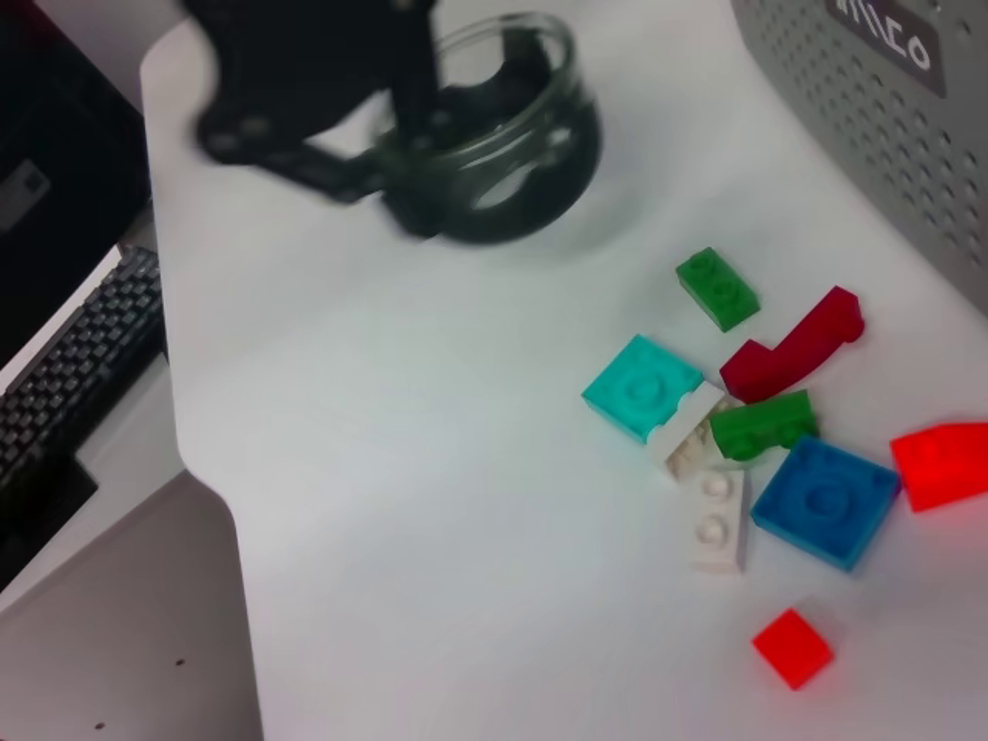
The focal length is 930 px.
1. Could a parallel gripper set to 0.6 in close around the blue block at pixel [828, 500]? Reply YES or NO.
NO
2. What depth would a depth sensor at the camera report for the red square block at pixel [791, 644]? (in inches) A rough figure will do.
10 in
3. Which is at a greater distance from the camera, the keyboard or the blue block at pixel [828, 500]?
the keyboard
